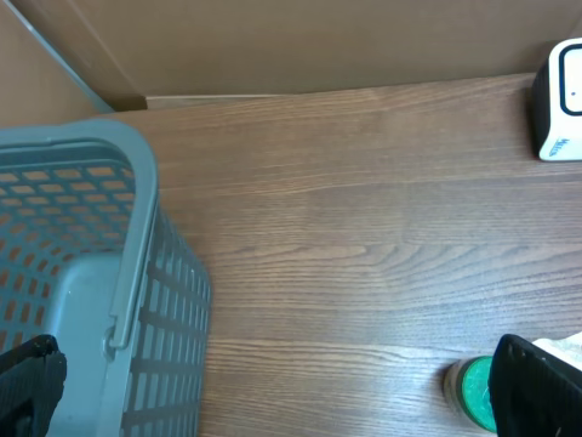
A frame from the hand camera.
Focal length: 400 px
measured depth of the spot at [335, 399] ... 18.1 inches
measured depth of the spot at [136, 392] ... 10.5 inches
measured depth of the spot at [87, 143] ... 11.6 inches
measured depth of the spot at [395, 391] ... 17.9 inches
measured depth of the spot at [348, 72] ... 24.5 inches
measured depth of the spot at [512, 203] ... 20.3 inches
